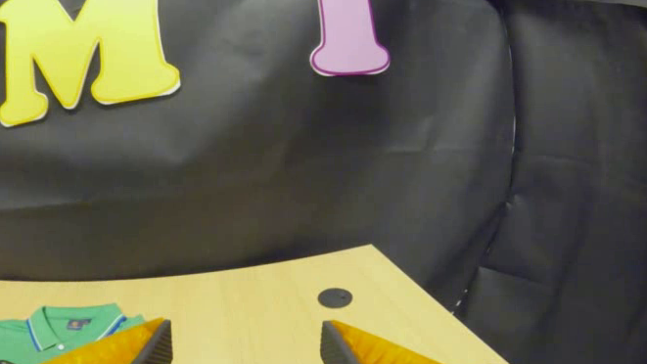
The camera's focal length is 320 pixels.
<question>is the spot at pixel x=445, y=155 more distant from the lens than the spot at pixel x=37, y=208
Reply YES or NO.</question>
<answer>YES</answer>
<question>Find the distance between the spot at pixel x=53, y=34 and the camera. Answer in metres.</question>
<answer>0.333</answer>
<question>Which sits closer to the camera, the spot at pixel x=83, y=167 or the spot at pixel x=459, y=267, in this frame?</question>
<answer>spot at pixel x=83, y=167</answer>
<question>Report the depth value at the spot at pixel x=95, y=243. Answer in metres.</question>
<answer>0.436</answer>
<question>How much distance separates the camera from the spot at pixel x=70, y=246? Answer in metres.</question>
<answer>0.419</answer>
